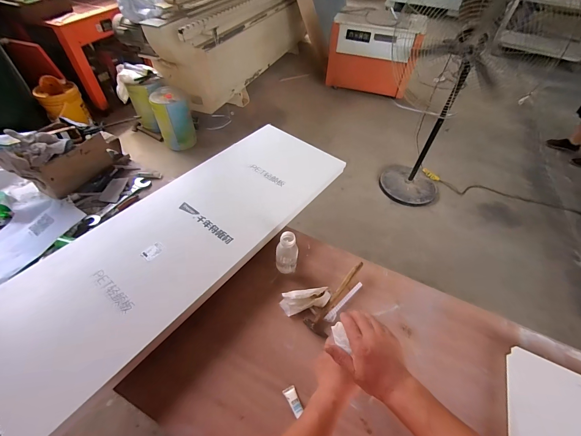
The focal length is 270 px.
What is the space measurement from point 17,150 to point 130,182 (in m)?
0.307

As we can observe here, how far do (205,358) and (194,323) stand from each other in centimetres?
8.3

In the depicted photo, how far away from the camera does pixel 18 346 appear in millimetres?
809

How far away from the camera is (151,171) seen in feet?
3.493

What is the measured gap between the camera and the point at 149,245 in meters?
0.740

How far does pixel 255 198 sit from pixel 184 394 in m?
0.541

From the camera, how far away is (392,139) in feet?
7.253

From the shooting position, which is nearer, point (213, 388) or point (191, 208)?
point (213, 388)

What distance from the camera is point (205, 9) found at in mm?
2058

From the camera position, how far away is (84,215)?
0.909 m

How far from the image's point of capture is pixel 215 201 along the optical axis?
33.89 inches

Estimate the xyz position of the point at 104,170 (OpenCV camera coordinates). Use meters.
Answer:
(-0.711, -0.181, 1.041)

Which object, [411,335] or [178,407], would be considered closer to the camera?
[178,407]

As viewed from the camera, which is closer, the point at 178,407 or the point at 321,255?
the point at 178,407

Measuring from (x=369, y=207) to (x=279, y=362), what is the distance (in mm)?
1642

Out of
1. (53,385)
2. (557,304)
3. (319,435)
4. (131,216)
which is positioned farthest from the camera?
(557,304)

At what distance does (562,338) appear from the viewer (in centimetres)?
145.6

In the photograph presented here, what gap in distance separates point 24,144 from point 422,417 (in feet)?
3.896

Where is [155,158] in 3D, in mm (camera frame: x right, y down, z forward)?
(-987, -433, 1997)

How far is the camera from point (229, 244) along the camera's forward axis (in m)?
0.764

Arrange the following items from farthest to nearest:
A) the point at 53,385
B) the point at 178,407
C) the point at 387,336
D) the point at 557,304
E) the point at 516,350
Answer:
the point at 557,304 → the point at 53,385 → the point at 516,350 → the point at 178,407 → the point at 387,336

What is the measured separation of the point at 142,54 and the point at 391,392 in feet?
8.537

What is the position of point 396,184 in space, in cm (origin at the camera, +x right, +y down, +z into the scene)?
(85.7, -27.1, 220.0)
